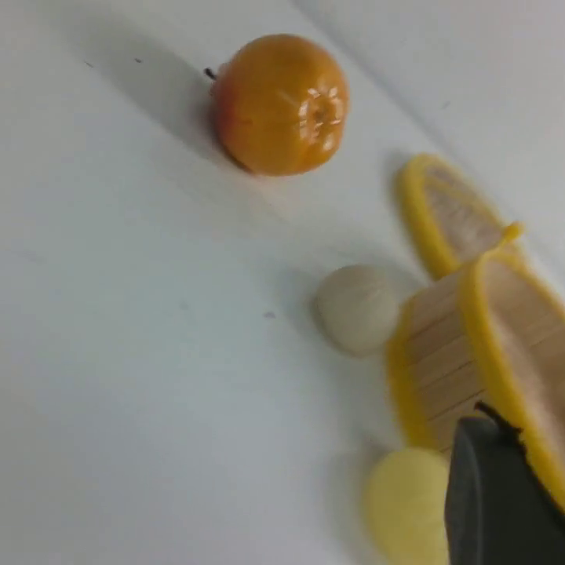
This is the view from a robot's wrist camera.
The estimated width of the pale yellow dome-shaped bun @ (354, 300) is four centimetres.
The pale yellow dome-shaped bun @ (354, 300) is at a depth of thirty-nine centimetres.
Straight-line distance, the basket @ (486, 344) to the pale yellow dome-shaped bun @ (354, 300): eight centimetres.
